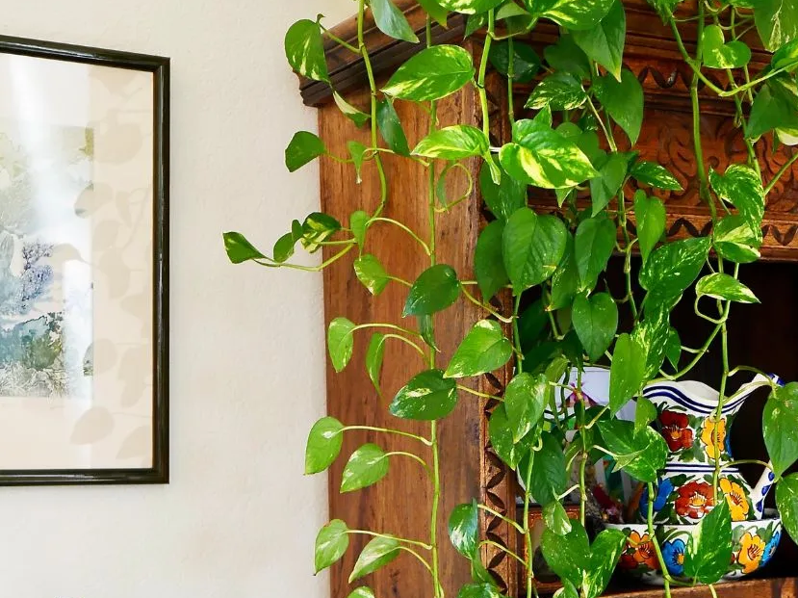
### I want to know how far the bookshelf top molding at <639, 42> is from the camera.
Somewhere near 1.79 m.

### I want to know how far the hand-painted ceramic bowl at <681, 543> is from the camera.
Somewhere near 1.89 m.

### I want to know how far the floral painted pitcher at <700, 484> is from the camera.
Somewhere near 1.92 m.

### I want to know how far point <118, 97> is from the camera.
Somewhere near 1.96 m.

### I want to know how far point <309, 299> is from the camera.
Somewhere near 2.09 m.

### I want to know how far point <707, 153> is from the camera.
Somewhere near 1.90 m.

